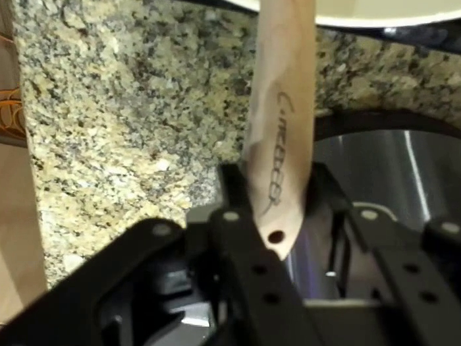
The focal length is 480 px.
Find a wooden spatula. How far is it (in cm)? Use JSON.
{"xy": [280, 132], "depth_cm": 15.9}
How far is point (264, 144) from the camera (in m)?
0.16
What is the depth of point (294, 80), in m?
0.16
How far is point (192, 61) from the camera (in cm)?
37.2
